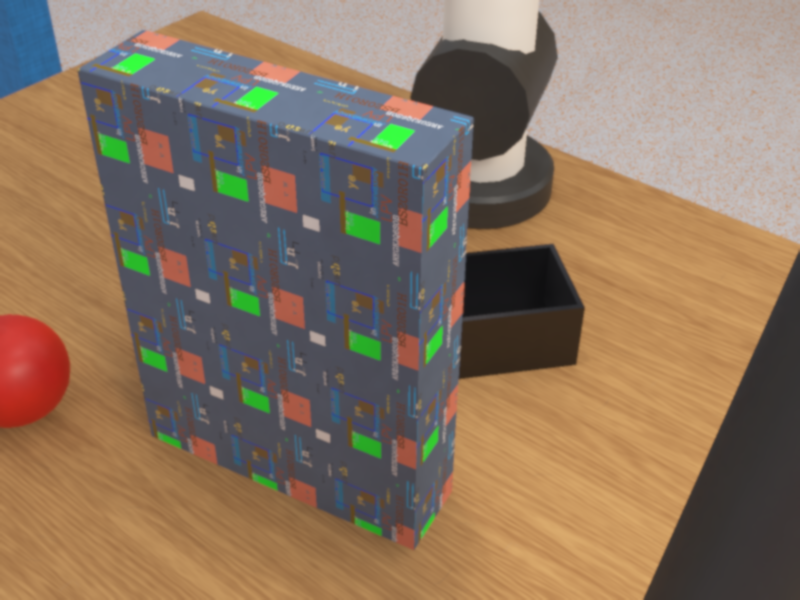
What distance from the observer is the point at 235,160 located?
0.56 meters

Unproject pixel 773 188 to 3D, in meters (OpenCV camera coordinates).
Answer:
(0.819, -0.245, 2.335)

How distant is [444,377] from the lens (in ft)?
2.08

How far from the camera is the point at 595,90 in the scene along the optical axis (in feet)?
8.78

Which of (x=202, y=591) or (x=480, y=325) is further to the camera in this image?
(x=480, y=325)

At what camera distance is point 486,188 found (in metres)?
0.96

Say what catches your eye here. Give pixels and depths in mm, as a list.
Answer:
- box (289, 272): 593 mm

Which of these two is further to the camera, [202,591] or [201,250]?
[202,591]

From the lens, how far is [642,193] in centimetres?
101.5

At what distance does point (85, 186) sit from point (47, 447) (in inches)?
13.38

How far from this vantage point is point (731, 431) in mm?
323

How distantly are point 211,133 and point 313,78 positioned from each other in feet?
0.21

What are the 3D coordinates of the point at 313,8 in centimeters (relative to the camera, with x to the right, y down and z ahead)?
(-24.7, -83.3, 304.1)

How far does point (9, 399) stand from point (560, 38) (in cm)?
241.5

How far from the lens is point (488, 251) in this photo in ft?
2.77

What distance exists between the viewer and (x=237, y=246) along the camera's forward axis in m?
0.60

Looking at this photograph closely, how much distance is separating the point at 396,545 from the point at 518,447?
12.3 centimetres

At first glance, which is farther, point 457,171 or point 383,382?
point 383,382
